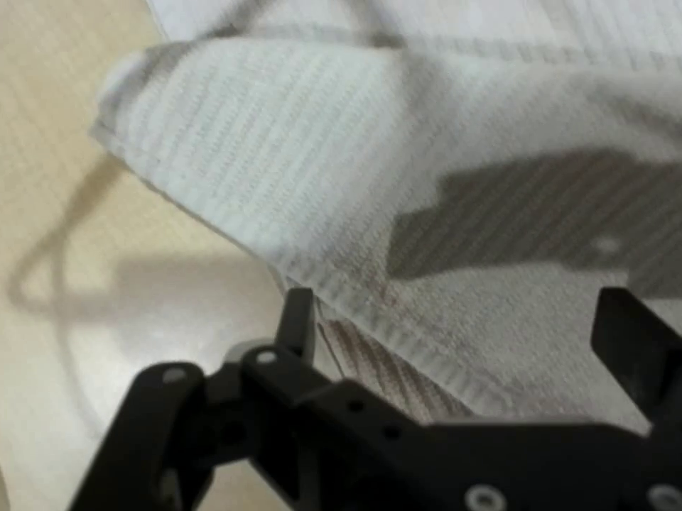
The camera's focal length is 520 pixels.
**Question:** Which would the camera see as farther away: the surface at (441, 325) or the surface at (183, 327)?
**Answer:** surface at (183, 327)

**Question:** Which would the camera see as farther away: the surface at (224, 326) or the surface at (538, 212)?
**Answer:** surface at (224, 326)

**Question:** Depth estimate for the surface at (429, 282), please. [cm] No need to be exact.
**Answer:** 19

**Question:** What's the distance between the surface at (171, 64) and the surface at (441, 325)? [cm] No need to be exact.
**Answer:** 14

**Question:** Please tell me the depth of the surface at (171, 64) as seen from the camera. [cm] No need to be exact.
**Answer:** 20

